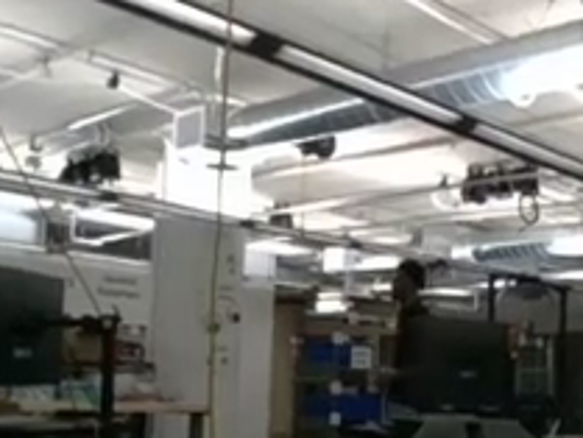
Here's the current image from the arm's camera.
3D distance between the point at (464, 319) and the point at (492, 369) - 301mm
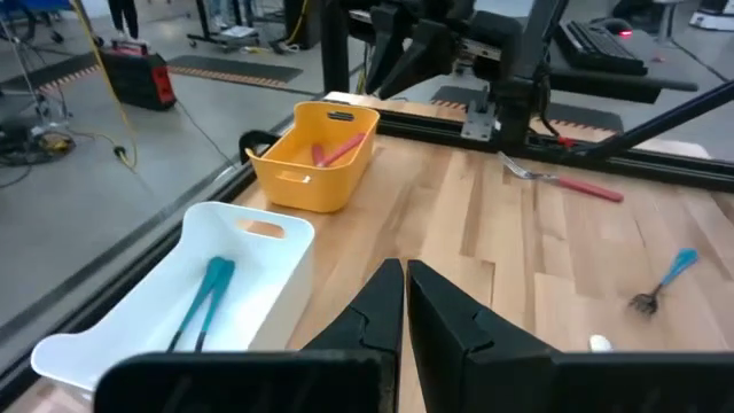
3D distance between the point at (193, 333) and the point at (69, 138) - 2748mm
